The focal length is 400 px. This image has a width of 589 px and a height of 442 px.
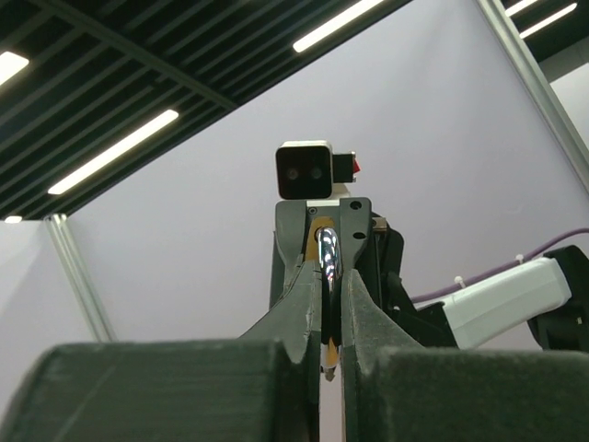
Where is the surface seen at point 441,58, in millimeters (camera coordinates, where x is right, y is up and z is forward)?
(259, 286, 676)

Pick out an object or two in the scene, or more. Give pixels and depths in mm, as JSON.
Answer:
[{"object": "chrome shackle", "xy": [329, 253], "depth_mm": 135}]

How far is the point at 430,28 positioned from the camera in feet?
2.234

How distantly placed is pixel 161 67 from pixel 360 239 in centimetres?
318.8

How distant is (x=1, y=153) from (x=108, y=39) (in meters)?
1.232

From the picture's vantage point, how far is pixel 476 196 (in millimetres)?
662

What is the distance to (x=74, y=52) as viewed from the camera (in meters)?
2.840

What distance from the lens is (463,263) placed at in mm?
668

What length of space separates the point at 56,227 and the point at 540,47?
4.097 m

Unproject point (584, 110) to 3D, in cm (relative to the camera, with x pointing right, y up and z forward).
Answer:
(183.8, 70.5, 232.3)

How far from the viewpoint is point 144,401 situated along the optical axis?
0.033 metres

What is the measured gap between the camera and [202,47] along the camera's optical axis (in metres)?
3.080

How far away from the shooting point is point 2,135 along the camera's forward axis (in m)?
3.065

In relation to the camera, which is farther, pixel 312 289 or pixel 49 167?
pixel 49 167

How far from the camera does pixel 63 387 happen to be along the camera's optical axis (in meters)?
0.034

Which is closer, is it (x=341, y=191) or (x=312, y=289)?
(x=312, y=289)

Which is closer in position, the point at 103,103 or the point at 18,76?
the point at 18,76

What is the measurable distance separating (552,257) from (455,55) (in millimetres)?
422
